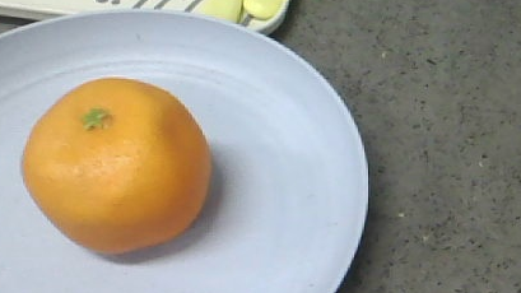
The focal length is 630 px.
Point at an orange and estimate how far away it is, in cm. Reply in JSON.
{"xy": [116, 158], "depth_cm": 23.7}
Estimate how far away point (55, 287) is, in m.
0.270
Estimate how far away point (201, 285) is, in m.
0.272
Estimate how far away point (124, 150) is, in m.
0.238
